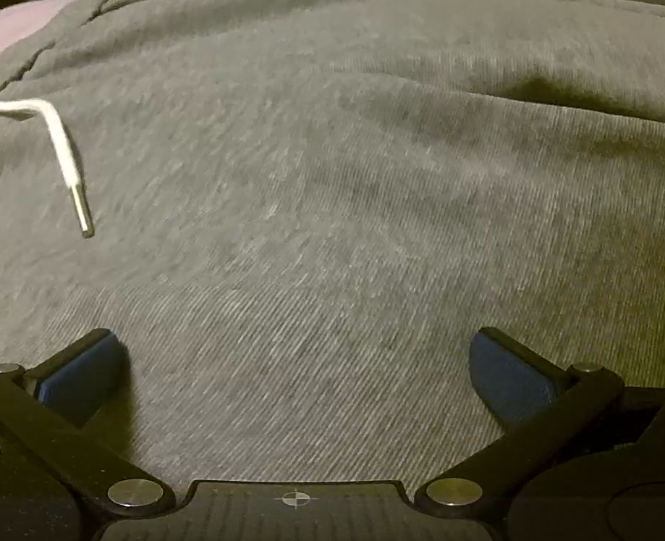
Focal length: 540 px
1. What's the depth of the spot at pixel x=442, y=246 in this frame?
I'd say 14.6 centimetres.
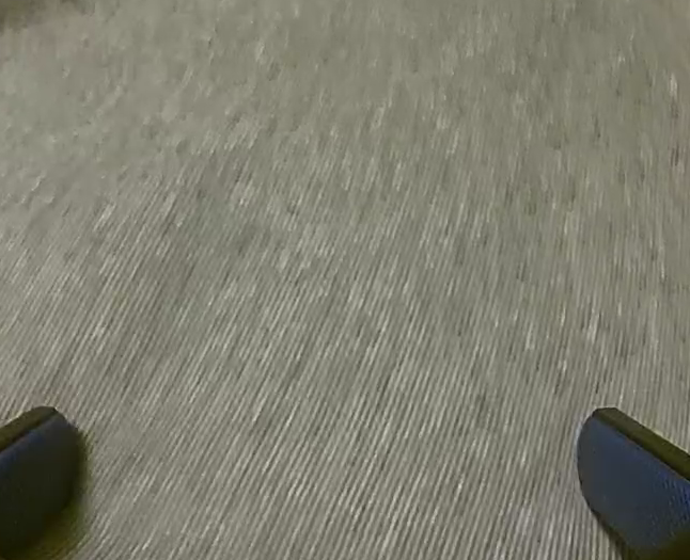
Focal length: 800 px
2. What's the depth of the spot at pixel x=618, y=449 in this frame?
I'd say 12.5 centimetres.
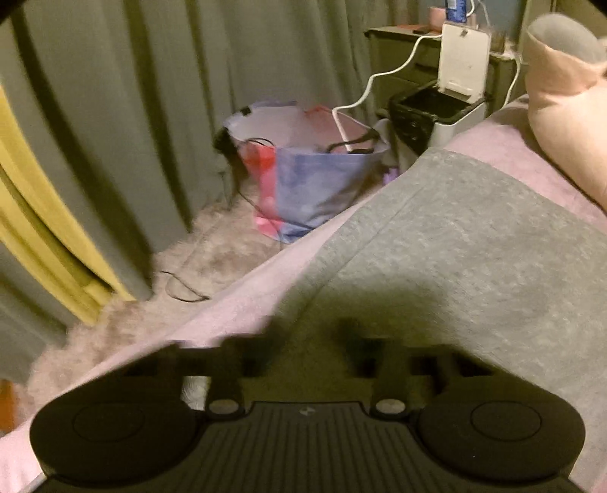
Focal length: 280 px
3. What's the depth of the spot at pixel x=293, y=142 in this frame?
I'd say 81.2 centimetres.
